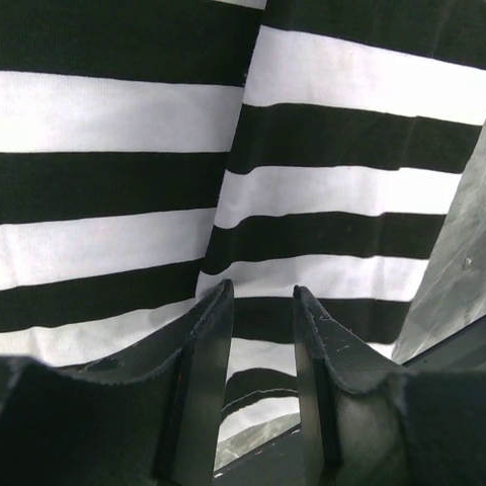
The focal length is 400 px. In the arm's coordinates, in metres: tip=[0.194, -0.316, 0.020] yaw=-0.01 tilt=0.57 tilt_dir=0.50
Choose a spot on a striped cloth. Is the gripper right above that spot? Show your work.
Striped cloth: at (156, 151)
Where the gripper would land: (257, 285)
Gap right in the image ≈ -0.028 m
Gap up in the image ≈ 0.059 m
Image right, in the arm's axes = (cos(yaw), sin(yaw)) = (cos(-0.01), sin(-0.01)) = (1.000, -0.010)
Image up, in the arm's axes = (-sin(yaw), cos(yaw)) = (0.010, 1.000)
Move = gap right × image right + gap up × image up = -0.028 × (1.000, -0.010) + 0.059 × (0.010, 1.000) = (-0.027, 0.059) m
New position = tip + move = (0.194, -0.316) + (-0.027, 0.059) = (0.167, -0.257) m
Distance to move = √((-0.027)² + 0.059²) = 0.065 m
Lined up (within 0.02 m)? 0.065 ≥ 0.02, so no
